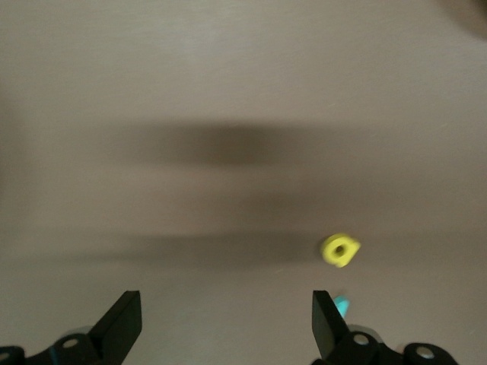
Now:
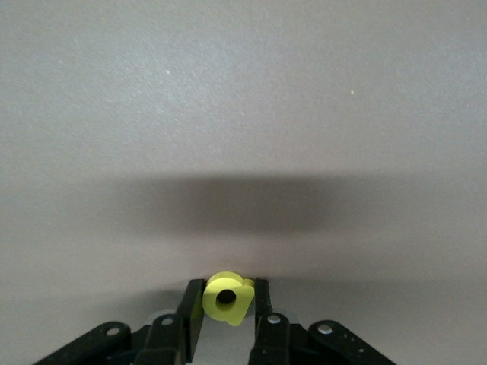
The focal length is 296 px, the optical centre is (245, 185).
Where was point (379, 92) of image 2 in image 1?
[461, 125]
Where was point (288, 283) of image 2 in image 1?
[378, 241]
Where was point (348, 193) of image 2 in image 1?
[427, 188]
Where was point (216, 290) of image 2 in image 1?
[338, 243]
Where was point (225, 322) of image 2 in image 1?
[334, 265]
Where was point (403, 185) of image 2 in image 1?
[462, 185]
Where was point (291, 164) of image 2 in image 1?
[395, 168]
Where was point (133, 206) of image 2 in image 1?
[294, 189]
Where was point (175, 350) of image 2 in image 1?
on the gripper
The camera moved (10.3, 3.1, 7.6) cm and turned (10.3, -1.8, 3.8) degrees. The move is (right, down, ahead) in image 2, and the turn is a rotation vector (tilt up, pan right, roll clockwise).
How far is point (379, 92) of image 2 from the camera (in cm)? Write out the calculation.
Same point in image 1: (461, 125)
Lens distortion: small
Without the rotation = (461, 125) rotated by (-10.3, 1.8, -3.8) degrees = (467, 164)
Shift in x = 467 − 379 = 88 px
Pixels from centre = 467 − 245 = 222 px
Depth = (focal length × move right − pixels from centre × move ahead) ÷ shift = (296 × 10.3 − 222 × 7.6) ÷ 88 = (3048.8 − 1687.2) ÷ 88 = 1361.6 ÷ 88 = 15.5 cm
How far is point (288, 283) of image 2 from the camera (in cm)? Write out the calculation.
Same point in image 1: (378, 241)
Lens distortion: small
Without the rotation = (378, 241) rotated by (-10.3, 1.8, -3.8) degrees = (402, 290)
Shift in x = 402 − 288 = 114 px
Pixels from centre = 402 − 245 = 157 px
Depth = (focal length × move right − pixels from centre × move ahead) ÷ shift = (296 × 10.3 − 157 × 7.6) ÷ 114 = (3048.8 − 1193.2) ÷ 114 = 1855.6 ÷ 114 = 16.3 cm
